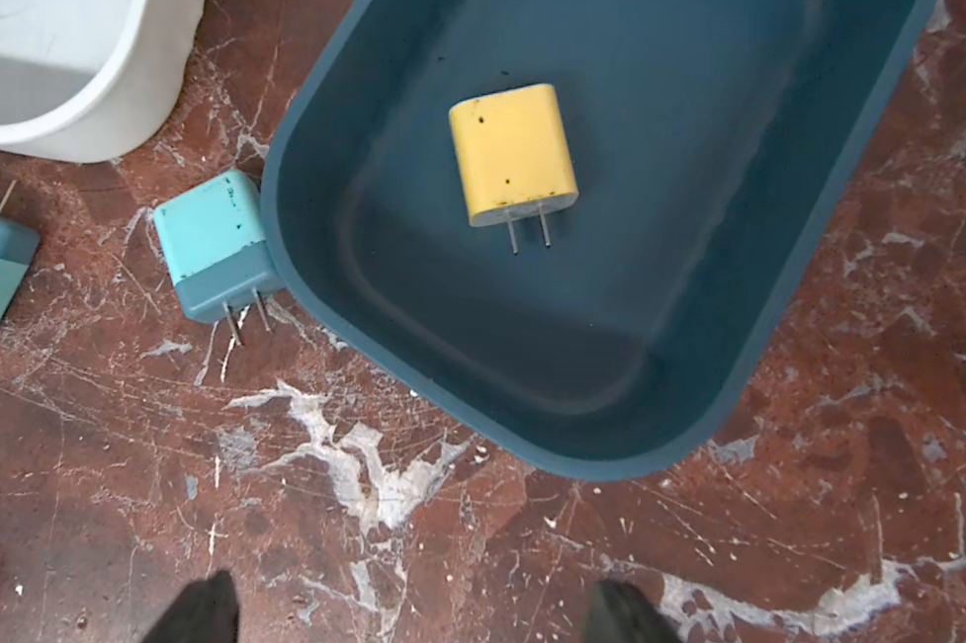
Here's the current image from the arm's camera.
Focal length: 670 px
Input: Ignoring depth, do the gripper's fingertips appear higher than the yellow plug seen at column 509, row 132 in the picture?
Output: No
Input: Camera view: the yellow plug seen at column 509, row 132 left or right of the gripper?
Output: Right
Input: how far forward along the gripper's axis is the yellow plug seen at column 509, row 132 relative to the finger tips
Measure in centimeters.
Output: Roughly 18.1 cm
